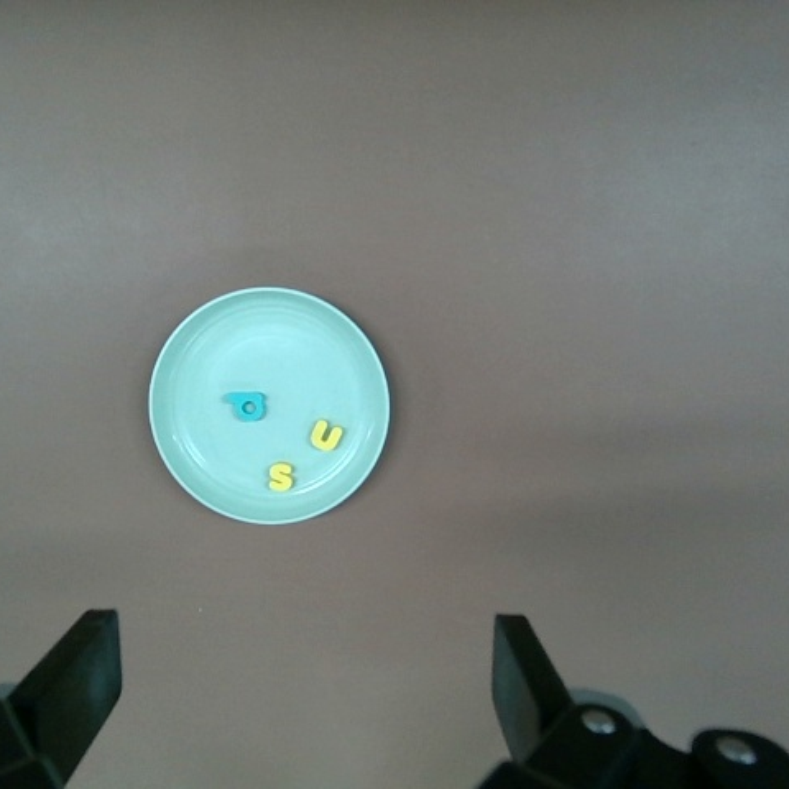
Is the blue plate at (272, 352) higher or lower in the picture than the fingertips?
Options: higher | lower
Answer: higher
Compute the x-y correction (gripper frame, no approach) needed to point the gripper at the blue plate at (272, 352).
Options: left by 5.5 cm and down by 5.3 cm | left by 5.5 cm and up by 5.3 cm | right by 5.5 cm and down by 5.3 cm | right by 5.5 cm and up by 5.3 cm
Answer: left by 5.5 cm and up by 5.3 cm
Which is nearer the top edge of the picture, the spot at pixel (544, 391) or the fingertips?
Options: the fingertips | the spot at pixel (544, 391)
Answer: the spot at pixel (544, 391)
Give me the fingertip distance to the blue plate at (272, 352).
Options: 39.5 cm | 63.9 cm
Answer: 39.5 cm
